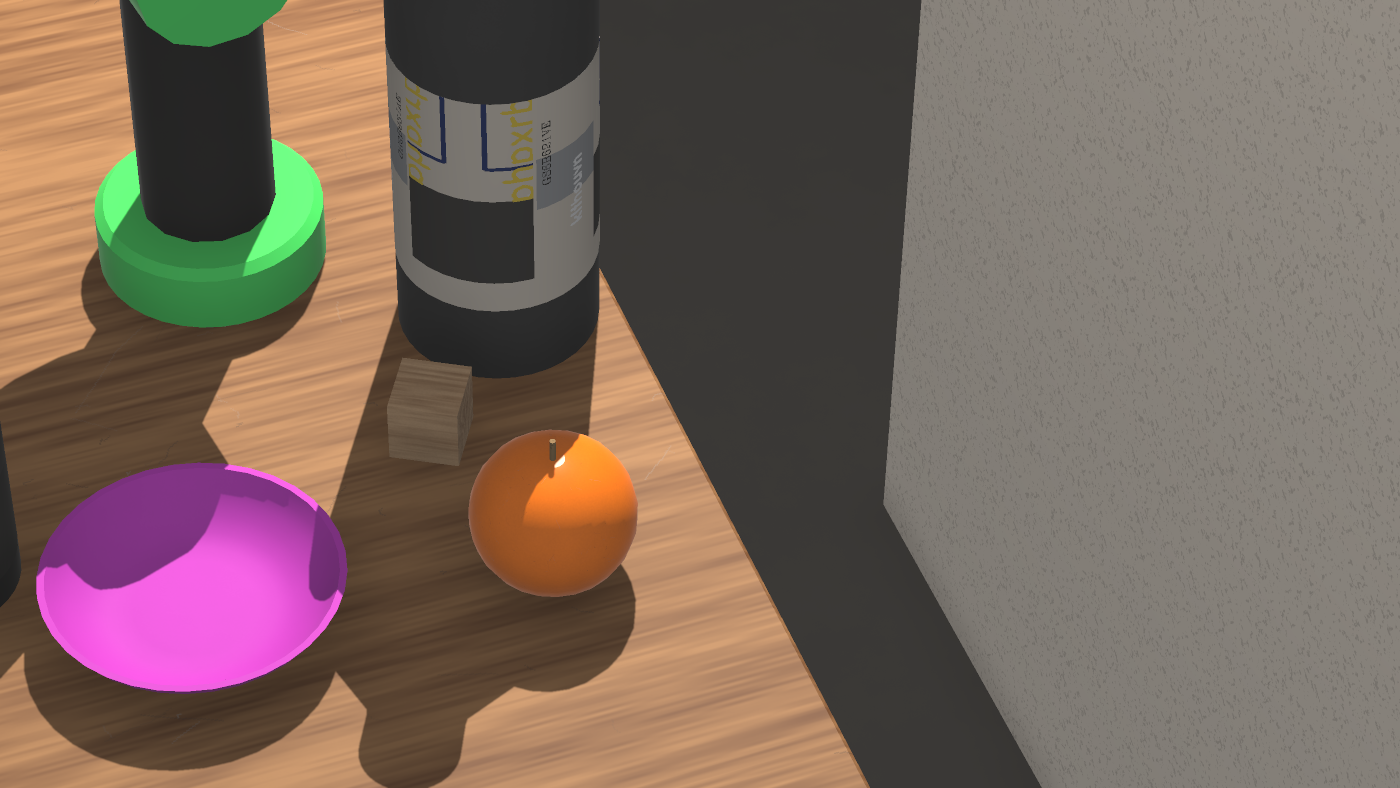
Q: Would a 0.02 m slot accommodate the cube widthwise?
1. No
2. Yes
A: 1.
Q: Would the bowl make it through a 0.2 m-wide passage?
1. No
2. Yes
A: 2.
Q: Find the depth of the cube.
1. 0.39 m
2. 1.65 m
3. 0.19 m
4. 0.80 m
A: 2.
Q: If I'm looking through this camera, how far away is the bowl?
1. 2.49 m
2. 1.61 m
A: 2.
